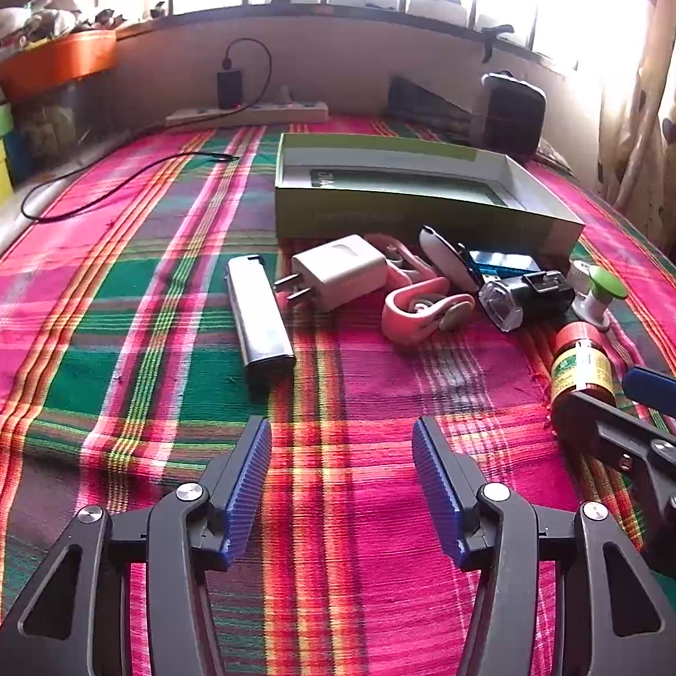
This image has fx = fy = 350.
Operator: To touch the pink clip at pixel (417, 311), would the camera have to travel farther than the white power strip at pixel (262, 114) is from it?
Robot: no
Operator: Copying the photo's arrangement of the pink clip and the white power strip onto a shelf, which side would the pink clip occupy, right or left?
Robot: right
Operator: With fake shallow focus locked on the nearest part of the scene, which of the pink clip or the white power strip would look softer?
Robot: the white power strip
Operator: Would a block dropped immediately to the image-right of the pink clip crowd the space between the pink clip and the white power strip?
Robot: no
